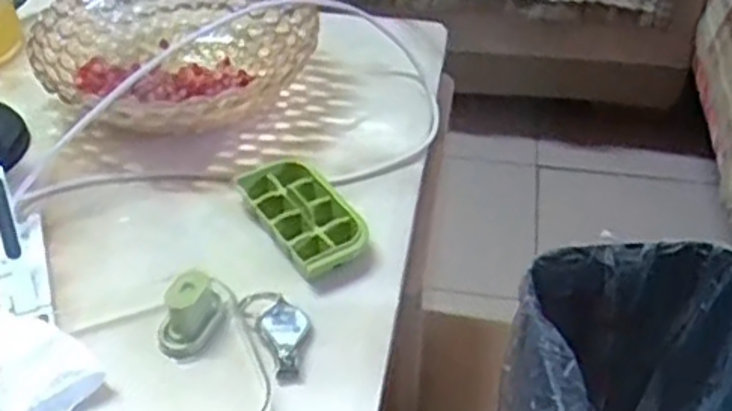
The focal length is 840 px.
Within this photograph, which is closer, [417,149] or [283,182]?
[283,182]

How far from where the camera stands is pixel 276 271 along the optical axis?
585 millimetres

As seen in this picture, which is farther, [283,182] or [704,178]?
[704,178]

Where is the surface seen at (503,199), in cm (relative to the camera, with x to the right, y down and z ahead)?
(24.2, -1.1, 147.8)

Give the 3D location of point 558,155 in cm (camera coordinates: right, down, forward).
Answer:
(32.5, -8.4, 142.4)

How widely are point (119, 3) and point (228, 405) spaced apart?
0.426m

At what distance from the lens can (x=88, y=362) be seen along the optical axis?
1.664 feet

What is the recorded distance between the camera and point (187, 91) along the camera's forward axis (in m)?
0.680

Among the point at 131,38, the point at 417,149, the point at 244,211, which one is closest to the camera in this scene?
the point at 244,211

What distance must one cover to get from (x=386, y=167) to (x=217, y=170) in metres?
0.134

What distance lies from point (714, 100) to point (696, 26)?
0.204m

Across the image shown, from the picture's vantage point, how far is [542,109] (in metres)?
1.562

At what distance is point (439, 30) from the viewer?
83.3cm

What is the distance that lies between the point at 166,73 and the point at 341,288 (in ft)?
0.899

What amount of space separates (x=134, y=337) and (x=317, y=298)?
0.119 metres

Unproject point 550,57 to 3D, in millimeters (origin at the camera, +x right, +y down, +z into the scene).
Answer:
(296, -237, 1355)

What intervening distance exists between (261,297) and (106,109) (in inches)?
7.56

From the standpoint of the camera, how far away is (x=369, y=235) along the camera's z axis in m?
0.605

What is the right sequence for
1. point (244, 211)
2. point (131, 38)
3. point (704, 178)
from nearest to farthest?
point (244, 211) < point (131, 38) < point (704, 178)

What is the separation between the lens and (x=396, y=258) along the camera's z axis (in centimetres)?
59.6

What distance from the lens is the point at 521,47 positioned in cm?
135.0

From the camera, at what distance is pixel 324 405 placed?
1.624 ft

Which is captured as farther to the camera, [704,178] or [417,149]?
[704,178]
